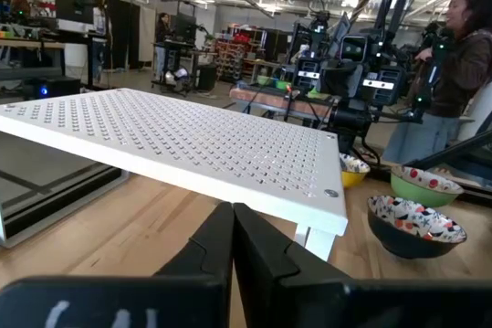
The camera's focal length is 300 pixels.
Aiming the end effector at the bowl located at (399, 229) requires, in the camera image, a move down.
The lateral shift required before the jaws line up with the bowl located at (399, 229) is 24.5 cm to the right.
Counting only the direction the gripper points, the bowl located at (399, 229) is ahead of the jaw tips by 24.8 cm.
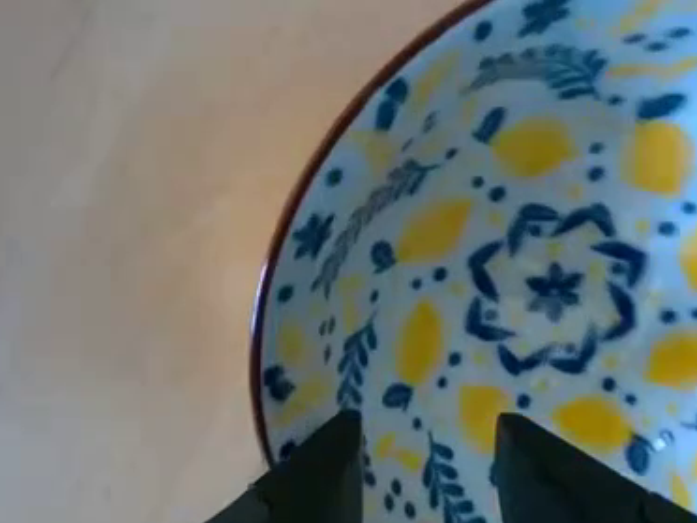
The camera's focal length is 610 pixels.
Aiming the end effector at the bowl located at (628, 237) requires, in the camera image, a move up.
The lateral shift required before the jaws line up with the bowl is 4.6 cm to the right.
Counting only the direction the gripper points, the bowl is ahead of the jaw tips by 4.3 cm.
